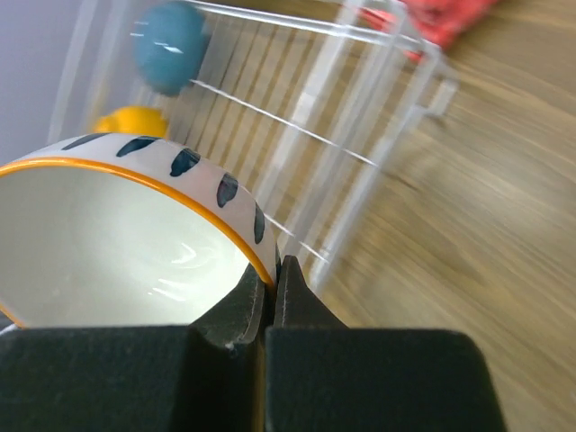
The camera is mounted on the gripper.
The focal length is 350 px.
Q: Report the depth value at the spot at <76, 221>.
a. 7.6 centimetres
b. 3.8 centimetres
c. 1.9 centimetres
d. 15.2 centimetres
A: d
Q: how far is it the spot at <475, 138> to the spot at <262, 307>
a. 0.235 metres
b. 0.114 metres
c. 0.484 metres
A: a
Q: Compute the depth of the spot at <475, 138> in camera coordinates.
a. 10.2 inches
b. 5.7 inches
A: a
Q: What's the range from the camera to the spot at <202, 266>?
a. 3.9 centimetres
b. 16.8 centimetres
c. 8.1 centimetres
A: b
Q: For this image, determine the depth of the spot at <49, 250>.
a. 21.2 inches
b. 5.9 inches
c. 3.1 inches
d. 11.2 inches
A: b
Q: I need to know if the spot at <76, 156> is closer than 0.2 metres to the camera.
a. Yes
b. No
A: a
